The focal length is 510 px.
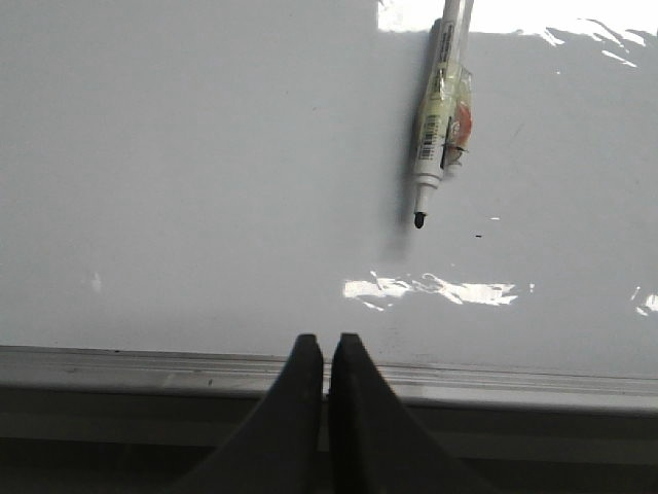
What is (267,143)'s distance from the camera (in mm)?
274

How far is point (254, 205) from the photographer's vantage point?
268 millimetres

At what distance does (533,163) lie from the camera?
279 mm

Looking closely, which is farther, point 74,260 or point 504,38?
point 504,38

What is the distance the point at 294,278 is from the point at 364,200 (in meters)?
0.056

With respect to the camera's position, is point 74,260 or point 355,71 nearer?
point 74,260

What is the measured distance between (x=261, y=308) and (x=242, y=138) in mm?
91

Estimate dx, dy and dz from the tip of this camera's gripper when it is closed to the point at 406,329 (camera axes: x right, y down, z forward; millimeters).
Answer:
(40, 21, 147)

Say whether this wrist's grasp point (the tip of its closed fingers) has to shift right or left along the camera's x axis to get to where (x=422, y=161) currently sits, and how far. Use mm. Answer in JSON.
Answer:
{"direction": "right", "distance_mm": 47}

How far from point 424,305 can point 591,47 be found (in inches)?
6.89

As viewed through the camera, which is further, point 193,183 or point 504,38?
point 504,38

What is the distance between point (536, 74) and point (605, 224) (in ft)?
0.298

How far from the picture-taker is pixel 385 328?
26.3cm

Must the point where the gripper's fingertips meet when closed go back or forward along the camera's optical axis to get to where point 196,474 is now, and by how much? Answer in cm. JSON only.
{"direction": "back", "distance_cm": 5.2}

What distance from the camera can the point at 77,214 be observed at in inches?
10.35

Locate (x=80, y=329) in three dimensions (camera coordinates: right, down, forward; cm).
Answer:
(-12.4, 5.1, 25.5)

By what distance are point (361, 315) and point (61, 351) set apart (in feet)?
0.491

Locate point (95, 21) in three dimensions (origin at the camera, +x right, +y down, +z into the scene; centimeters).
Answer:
(-12.8, -11.2, 28.0)

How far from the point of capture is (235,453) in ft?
0.228

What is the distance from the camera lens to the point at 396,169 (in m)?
0.275

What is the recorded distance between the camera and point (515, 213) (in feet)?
0.898

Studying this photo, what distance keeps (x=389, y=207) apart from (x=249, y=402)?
122 mm

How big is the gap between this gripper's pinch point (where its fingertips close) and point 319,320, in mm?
146

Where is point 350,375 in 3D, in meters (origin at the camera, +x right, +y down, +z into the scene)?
(0.004, 0.027, 0.093)

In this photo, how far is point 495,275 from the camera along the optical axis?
0.881ft
